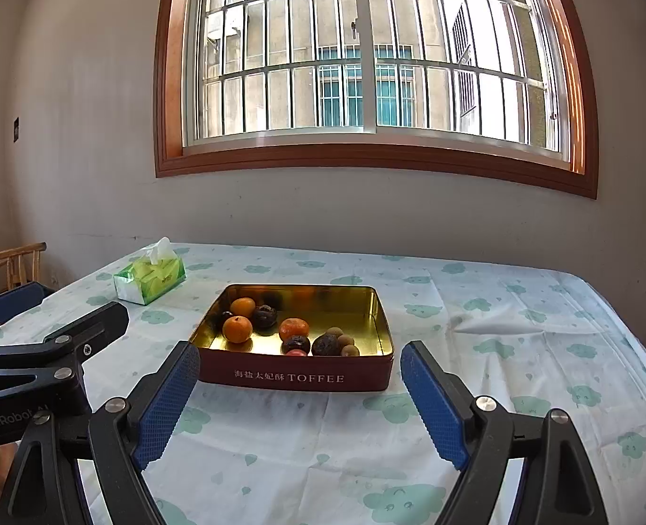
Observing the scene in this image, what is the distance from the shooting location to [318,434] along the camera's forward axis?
0.25 metres

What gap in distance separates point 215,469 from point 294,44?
1.23 metres

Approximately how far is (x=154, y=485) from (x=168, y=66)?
1212 millimetres

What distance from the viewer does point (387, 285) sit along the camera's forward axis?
57.8cm

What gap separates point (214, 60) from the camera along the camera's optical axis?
0.95 meters

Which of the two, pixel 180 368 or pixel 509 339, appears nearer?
pixel 180 368

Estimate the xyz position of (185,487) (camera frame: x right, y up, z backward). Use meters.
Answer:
(-0.114, -0.195, -0.175)

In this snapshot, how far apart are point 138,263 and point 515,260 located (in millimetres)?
991

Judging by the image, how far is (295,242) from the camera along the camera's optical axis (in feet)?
2.96

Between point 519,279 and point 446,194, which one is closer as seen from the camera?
point 519,279

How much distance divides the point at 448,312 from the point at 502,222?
1.513ft

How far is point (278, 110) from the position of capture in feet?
3.26

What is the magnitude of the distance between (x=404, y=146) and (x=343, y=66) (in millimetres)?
441

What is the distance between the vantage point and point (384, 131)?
2.718ft

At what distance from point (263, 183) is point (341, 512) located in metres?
0.85

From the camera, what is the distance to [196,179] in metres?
0.92

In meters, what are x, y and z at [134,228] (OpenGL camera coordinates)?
(-0.807, 0.148, -1.057)

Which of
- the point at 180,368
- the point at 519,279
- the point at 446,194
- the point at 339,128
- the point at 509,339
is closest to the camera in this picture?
the point at 180,368

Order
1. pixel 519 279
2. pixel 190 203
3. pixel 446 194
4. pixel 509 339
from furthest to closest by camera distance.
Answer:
pixel 190 203 > pixel 446 194 > pixel 519 279 > pixel 509 339

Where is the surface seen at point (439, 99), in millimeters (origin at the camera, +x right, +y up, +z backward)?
(420, 567, -849)

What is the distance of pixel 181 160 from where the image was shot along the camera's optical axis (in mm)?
895

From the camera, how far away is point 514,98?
2.512 ft

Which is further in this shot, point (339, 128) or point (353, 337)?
point (339, 128)
